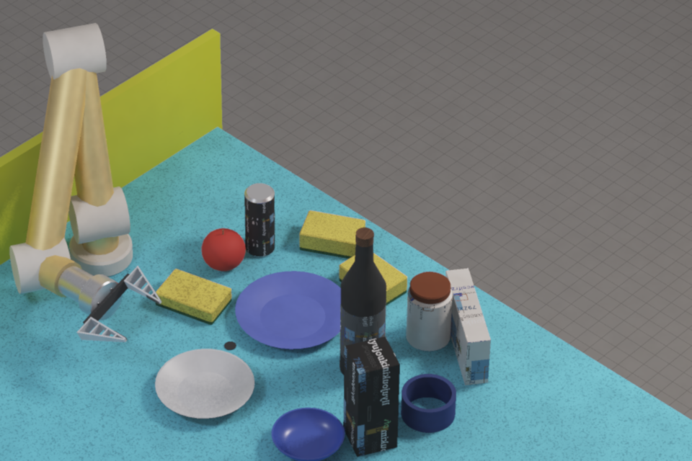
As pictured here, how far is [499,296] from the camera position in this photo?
19.571 ft

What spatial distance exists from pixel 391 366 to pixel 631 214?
1.941m

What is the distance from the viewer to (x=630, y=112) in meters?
6.461

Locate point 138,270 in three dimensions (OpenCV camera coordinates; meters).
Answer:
(-0.350, 0.068, 4.591)

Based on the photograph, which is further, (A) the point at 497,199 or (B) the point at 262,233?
(A) the point at 497,199

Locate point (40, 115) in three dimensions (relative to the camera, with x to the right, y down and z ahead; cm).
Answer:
(-72.3, -27.2, 642.5)

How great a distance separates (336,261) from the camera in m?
4.816

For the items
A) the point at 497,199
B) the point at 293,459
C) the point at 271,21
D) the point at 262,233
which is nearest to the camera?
the point at 293,459

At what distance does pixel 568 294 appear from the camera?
19.592 feet

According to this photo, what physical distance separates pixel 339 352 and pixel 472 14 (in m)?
2.305

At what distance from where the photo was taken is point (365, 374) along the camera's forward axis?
4333 millimetres

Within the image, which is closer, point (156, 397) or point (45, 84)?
point (156, 397)

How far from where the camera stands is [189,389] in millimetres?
4563

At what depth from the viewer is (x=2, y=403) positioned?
4.538 metres

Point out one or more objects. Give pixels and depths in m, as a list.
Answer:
- plate (290, 310): 4.714 m

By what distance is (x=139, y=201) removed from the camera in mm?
4934

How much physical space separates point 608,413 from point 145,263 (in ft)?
2.870

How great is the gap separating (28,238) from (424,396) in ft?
2.399
